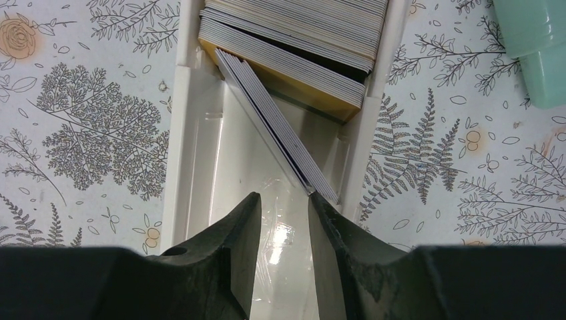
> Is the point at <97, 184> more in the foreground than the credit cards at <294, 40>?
nope
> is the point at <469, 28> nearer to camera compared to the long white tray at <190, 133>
nope
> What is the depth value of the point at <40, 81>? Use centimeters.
approx. 20 centimeters
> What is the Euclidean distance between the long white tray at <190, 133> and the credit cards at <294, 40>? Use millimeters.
approx. 70 millimeters
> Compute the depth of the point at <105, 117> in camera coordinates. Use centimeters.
approx. 20 centimeters
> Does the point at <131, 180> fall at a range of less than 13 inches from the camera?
yep
